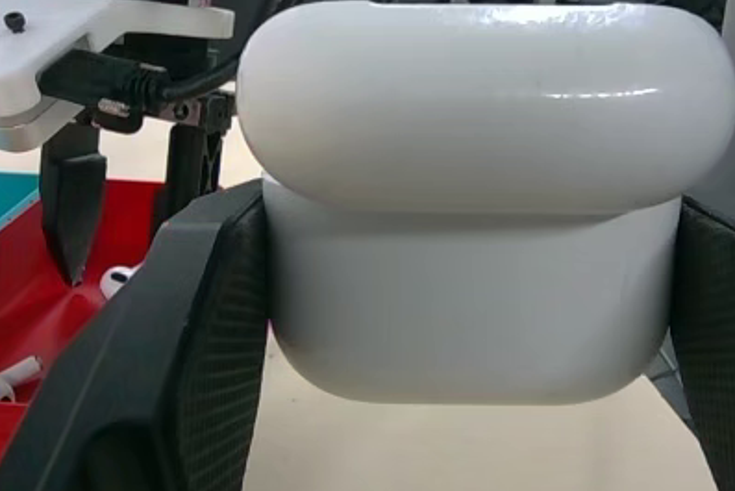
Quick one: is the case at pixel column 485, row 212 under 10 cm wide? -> Yep
